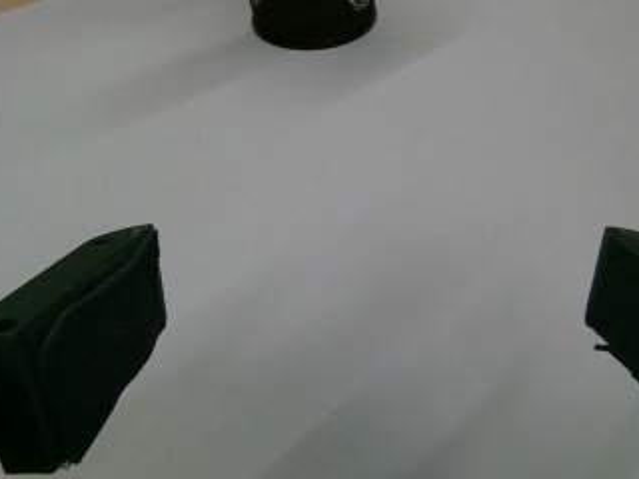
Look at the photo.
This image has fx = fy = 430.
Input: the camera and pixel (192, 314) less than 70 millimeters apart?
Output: no
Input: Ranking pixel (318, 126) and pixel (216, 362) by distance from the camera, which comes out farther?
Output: The farther one is pixel (318, 126).
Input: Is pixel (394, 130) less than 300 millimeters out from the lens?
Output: yes
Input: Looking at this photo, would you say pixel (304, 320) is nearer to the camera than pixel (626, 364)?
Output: no
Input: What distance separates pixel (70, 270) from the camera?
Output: Roughly 74 millimeters.
